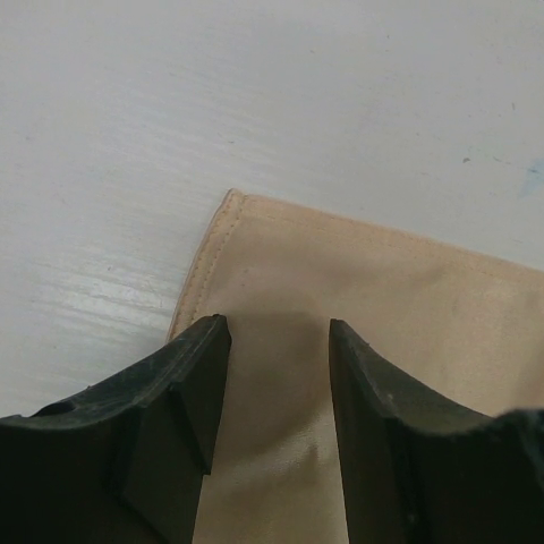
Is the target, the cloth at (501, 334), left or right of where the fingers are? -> Confirmed: right.
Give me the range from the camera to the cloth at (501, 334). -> I'd estimate 6.5 inches.
